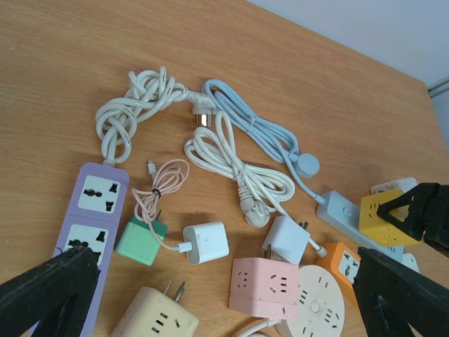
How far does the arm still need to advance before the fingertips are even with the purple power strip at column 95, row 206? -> The purple power strip at column 95, row 206 is 15.1 cm ahead.
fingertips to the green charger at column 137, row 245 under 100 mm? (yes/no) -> No.
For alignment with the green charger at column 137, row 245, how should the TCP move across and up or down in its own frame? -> In the tool frame, pointing the fingers straight at the green charger at column 137, row 245 calls for a shift of 8.9 cm to the left and 12.2 cm down.
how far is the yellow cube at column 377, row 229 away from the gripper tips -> It's 35.7 cm.
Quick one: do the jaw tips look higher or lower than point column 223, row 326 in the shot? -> The jaw tips are higher in the shot.
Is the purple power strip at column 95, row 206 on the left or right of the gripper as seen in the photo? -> Easy: left.
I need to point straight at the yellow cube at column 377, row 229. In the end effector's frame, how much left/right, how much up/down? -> To line the gripper up with the yellow cube at column 377, row 229 in its own frame, it should move 21.0 cm to the right and 17.1 cm down.
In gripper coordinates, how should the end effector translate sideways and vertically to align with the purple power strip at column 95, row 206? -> Move 12.7 cm to the left and 8.1 cm down.
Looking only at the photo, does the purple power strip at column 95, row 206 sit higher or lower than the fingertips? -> The purple power strip at column 95, row 206 is higher in the photo.
